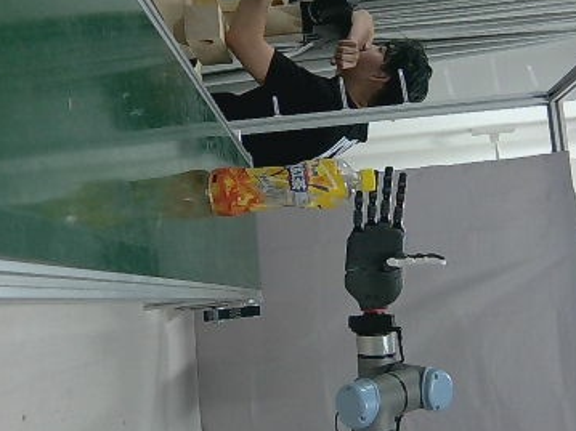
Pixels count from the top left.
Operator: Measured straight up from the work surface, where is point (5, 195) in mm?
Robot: 0 mm
